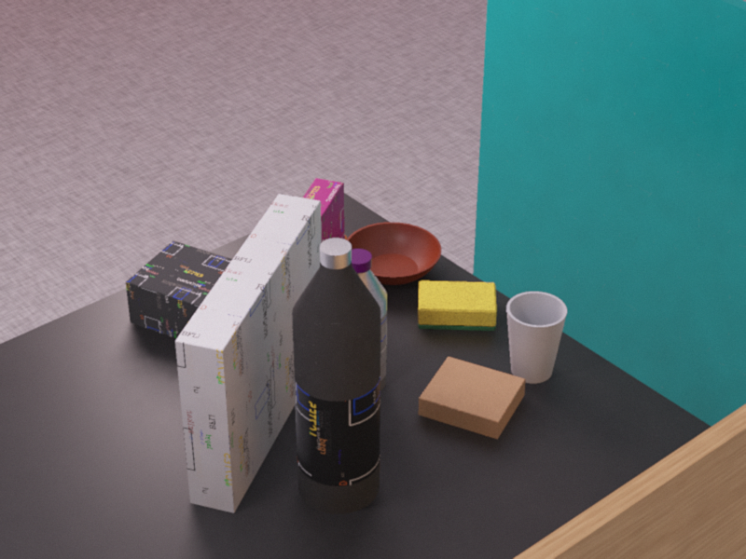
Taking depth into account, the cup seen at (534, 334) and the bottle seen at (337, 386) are 1.0 feet apart.
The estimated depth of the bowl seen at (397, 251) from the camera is 6.4 feet.
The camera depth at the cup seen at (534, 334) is 5.5 feet.
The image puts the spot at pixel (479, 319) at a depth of 5.9 feet.
